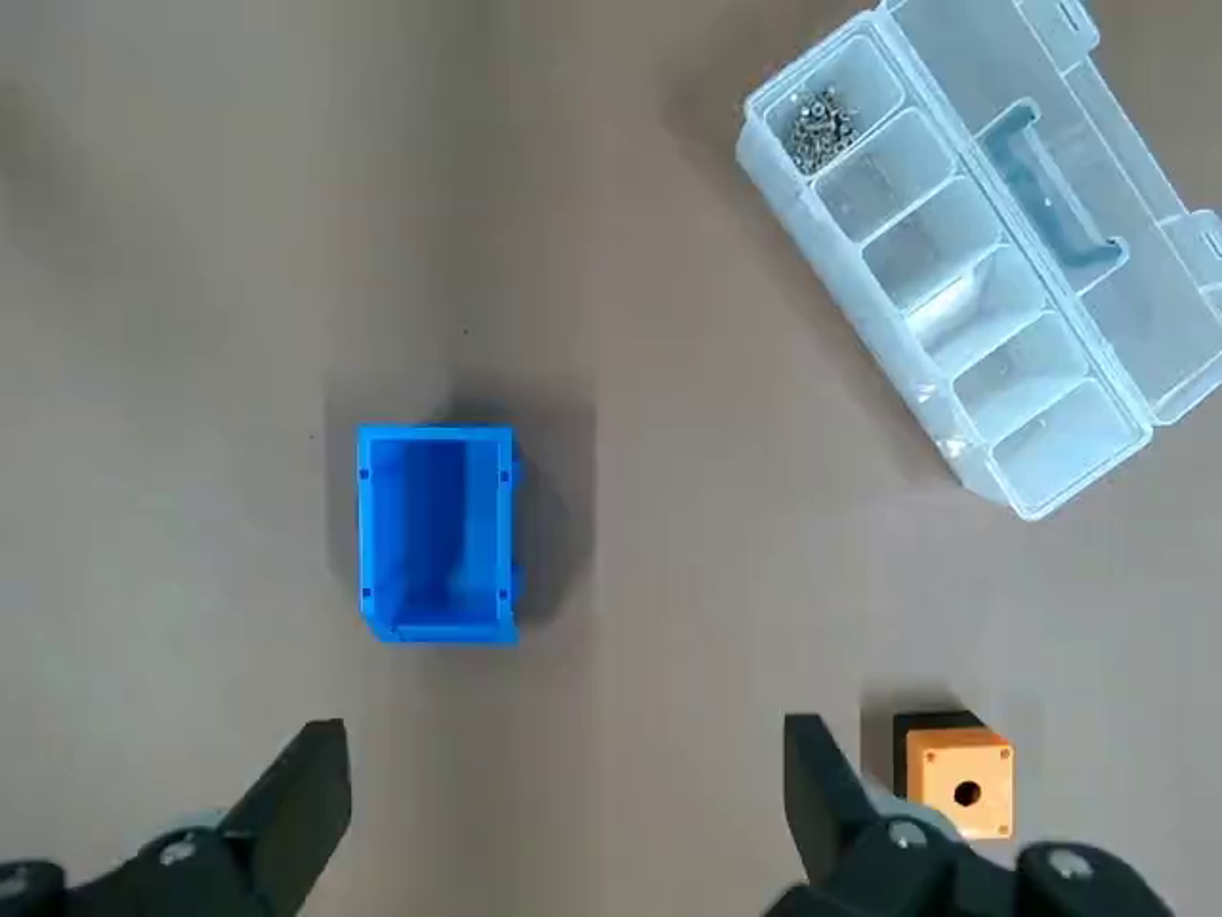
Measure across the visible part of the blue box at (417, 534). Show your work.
Actual size ≈ 11.2 cm
Opposite edges: (359, 534), (512, 534)
Size in the image = 512 - 359 = 153 px
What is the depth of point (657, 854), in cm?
64.6
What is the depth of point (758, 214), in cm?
58.8
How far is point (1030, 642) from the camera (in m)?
0.622
